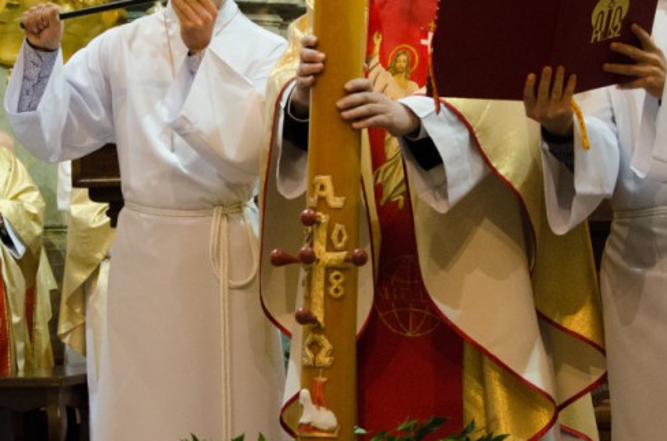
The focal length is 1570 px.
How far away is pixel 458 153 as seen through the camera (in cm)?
287

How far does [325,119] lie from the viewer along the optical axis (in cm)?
224

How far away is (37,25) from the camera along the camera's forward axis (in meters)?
3.77

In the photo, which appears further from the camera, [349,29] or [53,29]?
[53,29]

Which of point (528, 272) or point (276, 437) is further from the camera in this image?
point (276, 437)

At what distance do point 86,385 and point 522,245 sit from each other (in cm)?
527

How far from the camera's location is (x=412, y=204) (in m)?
3.06

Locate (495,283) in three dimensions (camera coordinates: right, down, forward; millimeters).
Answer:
(302, 117, 2968)

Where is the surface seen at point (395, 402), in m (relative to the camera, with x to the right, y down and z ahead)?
(0.12, 0.35, 3.06)

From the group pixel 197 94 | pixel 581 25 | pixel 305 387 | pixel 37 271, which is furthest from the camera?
pixel 37 271

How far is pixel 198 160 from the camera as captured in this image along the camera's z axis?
12.1 ft

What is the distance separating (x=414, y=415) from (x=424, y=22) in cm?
80

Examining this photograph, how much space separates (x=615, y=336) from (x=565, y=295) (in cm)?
18

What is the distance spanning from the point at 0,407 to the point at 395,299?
5169 millimetres

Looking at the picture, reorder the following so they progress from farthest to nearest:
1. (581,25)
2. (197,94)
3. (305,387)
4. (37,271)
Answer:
(37,271), (197,94), (581,25), (305,387)

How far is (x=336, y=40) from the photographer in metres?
2.27

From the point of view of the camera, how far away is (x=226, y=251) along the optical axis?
3666mm

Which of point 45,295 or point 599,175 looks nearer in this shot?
point 599,175

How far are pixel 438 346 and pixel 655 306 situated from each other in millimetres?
442

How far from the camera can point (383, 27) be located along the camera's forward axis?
10.7ft

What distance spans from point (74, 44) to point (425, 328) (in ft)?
23.2

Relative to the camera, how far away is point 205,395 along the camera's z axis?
3.66 meters

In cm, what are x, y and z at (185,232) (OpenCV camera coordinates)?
(-35, 3, 369)
